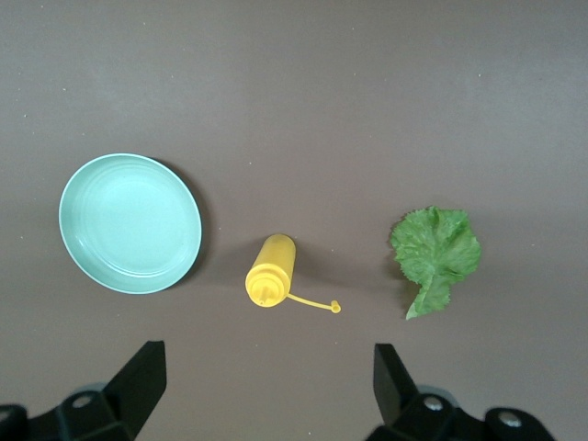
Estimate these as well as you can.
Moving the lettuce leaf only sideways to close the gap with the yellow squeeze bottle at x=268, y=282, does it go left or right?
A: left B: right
A
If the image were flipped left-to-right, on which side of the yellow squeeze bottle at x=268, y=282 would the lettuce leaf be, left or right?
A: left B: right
A
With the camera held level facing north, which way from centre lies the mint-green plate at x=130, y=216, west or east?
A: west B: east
A
